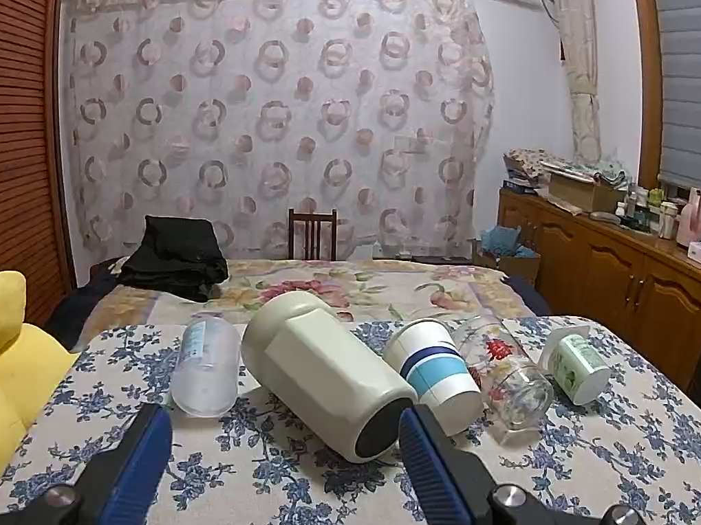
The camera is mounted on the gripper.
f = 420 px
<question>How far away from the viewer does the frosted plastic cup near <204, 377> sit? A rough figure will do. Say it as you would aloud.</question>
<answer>thirty-two centimetres</answer>
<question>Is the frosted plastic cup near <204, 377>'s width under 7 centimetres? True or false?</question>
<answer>true</answer>
